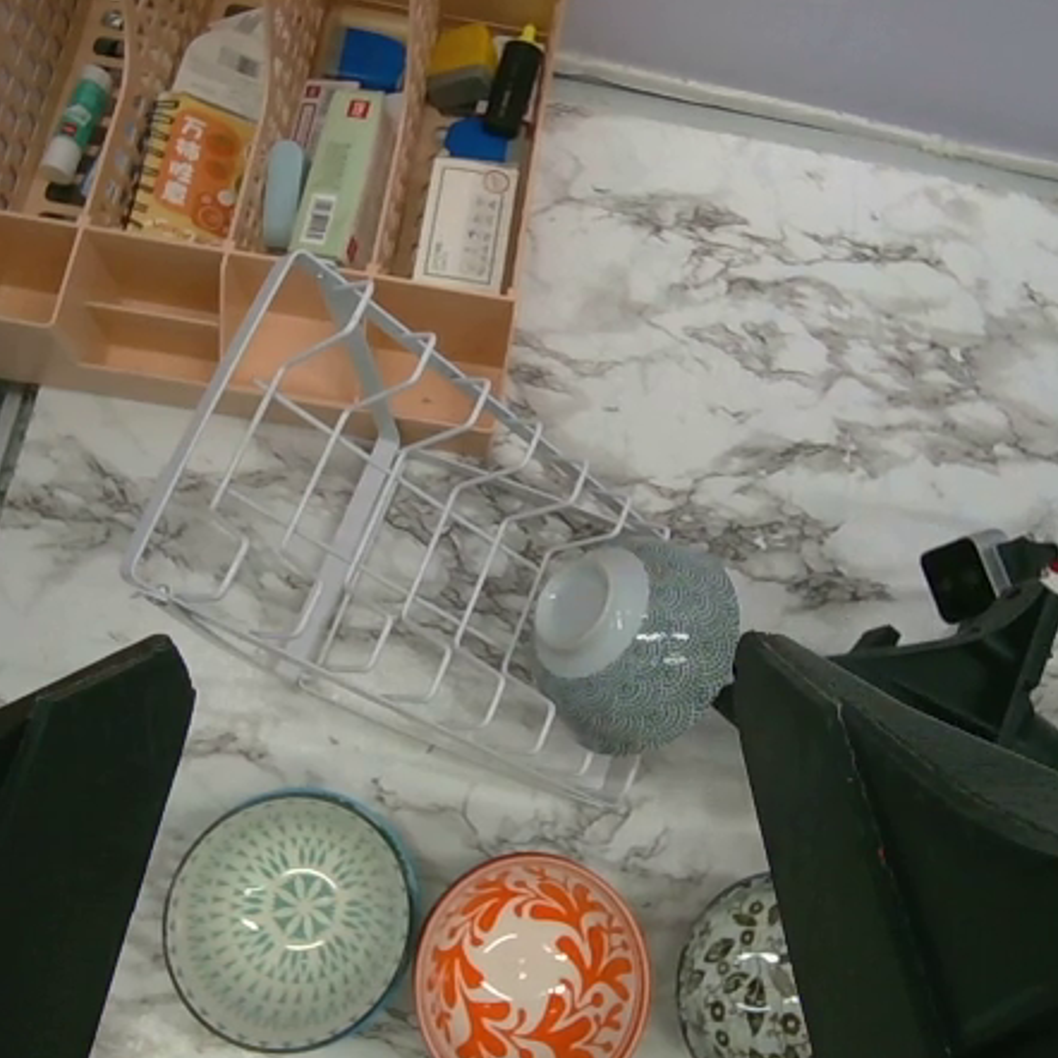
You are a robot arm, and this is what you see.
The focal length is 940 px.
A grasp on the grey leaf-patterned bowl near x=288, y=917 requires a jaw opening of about 11.7 cm.
